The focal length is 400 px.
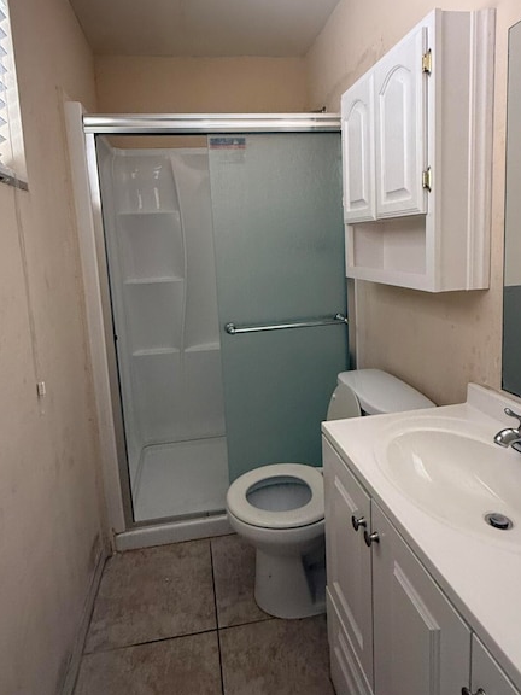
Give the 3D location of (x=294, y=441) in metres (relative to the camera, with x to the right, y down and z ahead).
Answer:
(0.17, 0.45, 2.12)

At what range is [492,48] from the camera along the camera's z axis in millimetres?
971

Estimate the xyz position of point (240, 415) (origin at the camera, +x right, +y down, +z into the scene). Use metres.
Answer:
(-0.10, 0.32, 2.05)

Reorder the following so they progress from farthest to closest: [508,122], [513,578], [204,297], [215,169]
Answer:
1. [204,297]
2. [215,169]
3. [508,122]
4. [513,578]

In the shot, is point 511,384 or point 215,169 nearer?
point 511,384

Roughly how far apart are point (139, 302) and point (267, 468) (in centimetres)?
139

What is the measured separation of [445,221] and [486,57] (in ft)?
1.40

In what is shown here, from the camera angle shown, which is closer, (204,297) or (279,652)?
(279,652)

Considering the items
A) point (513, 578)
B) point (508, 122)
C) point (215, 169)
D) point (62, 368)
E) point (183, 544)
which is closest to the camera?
point (513, 578)

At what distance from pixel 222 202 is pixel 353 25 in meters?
0.94

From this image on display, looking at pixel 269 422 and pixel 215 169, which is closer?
pixel 215 169

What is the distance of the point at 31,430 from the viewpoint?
1.14m

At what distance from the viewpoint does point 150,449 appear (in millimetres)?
2694

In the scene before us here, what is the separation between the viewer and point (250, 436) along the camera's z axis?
6.82 feet

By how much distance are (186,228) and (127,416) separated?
3.94ft

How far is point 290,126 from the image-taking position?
5.54 feet

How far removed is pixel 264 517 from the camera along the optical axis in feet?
5.05

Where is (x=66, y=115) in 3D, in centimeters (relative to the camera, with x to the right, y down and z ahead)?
(-78, -94, 150)

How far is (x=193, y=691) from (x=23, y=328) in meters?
1.23

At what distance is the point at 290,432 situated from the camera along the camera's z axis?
2.10 metres

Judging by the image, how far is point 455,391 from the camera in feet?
4.46

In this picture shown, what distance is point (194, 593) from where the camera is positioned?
5.70 feet

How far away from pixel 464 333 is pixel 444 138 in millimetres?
583
